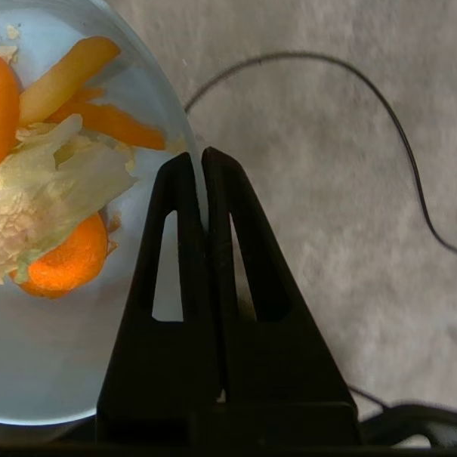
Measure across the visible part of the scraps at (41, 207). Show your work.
True size ≈ 6.6 cm
Edges: (41, 75), (41, 296)
Size in pixels = 296 - 75 = 221 px
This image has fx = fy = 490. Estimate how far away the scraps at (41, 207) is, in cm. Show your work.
Distance = focal length · true size / size in pixels = 490 · 6.6 / 221 = 14.6 cm
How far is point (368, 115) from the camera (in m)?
0.689
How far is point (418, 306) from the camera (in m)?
0.857
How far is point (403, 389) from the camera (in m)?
0.942
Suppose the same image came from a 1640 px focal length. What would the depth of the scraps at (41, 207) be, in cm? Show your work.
Distance = focal length · true size / size in pixels = 1640 · 6.6 / 221 = 49.0 cm
